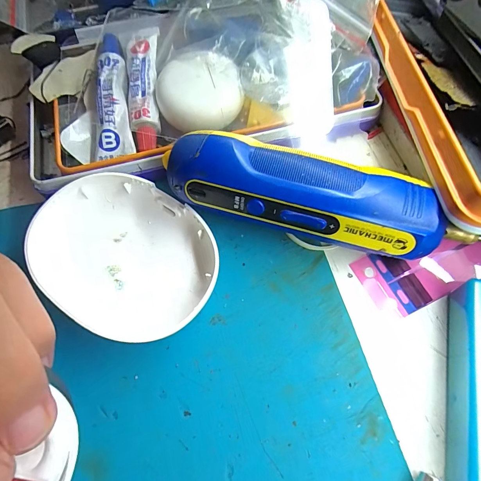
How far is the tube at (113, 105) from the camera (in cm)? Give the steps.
Opposite edges: (113, 34), (113, 158)
Actual size ≈ 6.9 cm
Apparent size = 158 - 34 = 124 px
Focal length ≈ 310 px
Distance from the camera = focal length × actual size / apparent size = 310 × 6.9 / 124 = 17.2 cm
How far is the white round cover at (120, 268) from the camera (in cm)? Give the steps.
Opposite edges: (23, 254), (219, 254)
Actual size ≈ 8.8 cm
Apparent size = 219 - 23 = 196 px
Distance from the camera = focal length × actual size / apparent size = 310 × 8.8 / 196 = 13.9 cm
